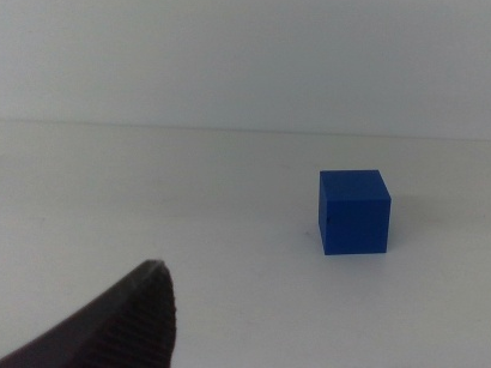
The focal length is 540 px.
[request] Is the blue cube found on the right side of the jaws from the camera's view? Yes or no?
[reply] yes
[request] Checking: how far is the blue cube from my camera right now?
[reply] about 41.0 cm
